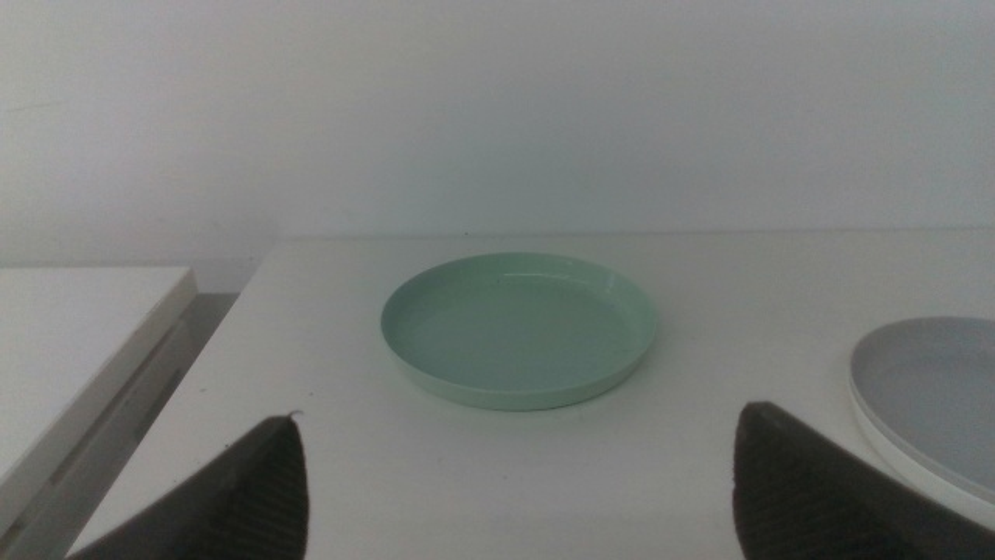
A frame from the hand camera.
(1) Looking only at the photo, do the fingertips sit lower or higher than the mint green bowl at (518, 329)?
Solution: Lower
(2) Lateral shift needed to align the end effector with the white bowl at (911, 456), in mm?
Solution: Right: 195 mm
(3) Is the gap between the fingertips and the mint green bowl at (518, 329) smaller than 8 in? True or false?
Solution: False
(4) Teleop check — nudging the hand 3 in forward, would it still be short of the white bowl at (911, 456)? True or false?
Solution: True
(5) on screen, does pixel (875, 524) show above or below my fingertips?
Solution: Below
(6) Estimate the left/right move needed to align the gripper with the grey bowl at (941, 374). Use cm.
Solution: Right: 26.4 cm
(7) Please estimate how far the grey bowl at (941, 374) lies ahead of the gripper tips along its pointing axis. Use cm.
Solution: 27.2 cm
